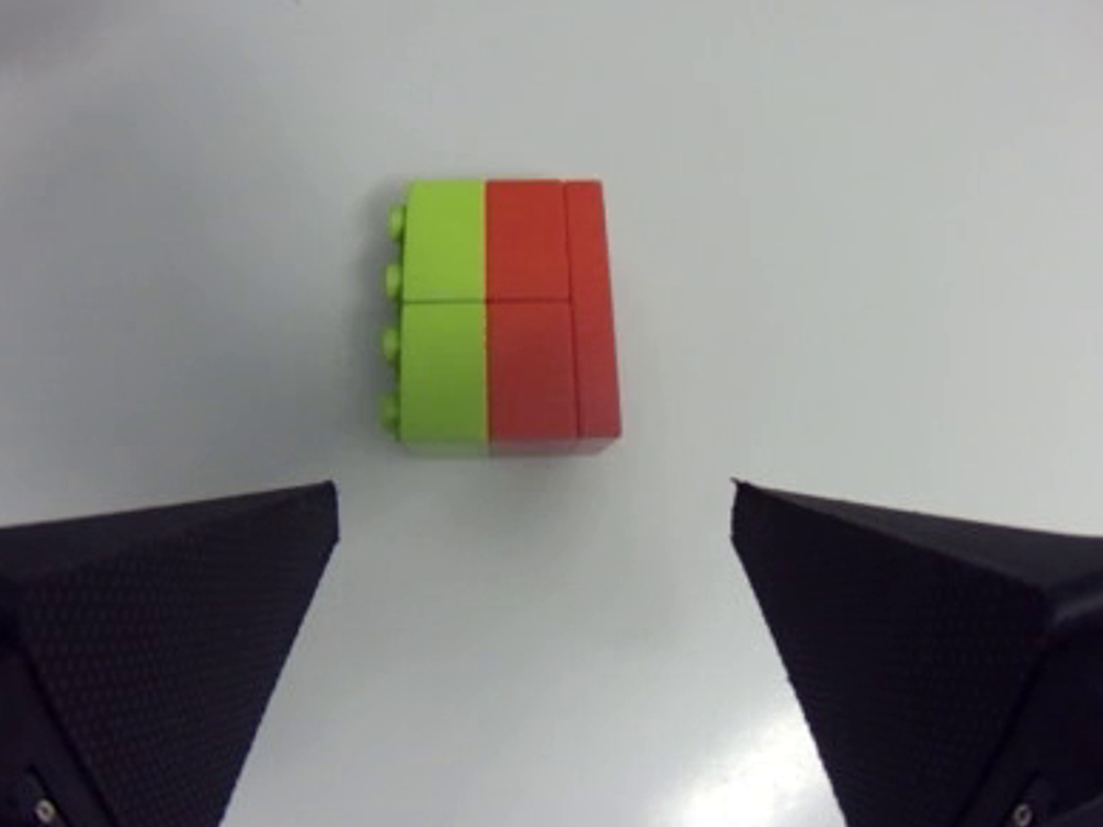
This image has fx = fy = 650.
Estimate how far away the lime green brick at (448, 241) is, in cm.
15.1
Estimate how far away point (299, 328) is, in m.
0.172
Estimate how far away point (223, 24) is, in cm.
20.6
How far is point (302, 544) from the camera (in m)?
0.098
